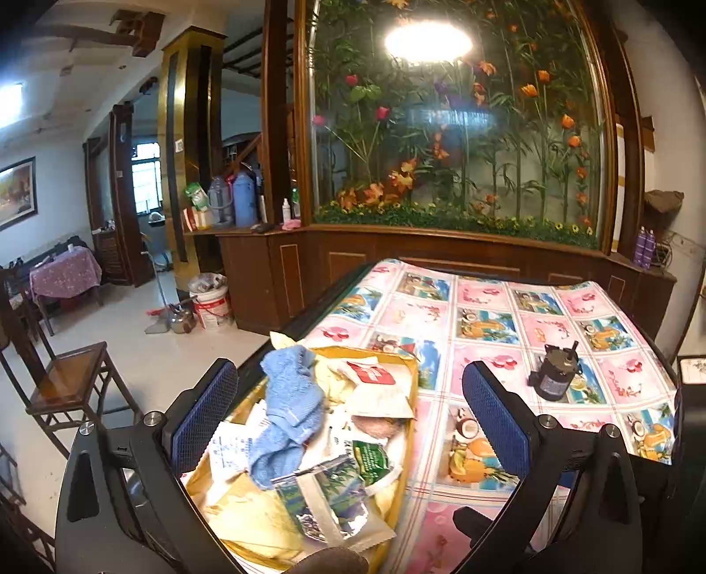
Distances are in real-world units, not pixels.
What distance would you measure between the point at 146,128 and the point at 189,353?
3.920 metres

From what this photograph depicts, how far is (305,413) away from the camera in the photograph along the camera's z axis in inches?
9.11

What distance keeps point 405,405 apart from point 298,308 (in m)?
1.549

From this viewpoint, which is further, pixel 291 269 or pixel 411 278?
pixel 291 269

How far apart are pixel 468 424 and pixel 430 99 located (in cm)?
143.5

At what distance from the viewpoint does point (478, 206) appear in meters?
1.278

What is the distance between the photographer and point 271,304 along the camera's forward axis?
167.6cm

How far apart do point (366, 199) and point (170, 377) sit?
5.205 feet

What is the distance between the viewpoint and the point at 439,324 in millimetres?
505

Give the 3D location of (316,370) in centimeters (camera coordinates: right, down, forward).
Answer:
(-4.2, 10.4, 33.6)

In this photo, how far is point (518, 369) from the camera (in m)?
0.360

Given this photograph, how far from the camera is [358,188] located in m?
1.442

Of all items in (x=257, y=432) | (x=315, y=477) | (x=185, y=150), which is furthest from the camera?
(x=185, y=150)

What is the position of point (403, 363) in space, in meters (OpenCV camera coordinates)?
(0.074, 0.101, 0.357)

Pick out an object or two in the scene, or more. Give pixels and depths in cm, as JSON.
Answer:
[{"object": "nubby blue towel", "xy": [289, 406], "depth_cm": 23.1}, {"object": "yellow tray", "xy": [413, 389], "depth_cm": 30.3}]

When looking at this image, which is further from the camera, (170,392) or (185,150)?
(185,150)

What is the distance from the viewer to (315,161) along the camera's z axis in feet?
4.823

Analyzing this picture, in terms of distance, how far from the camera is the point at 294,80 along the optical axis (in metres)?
1.213
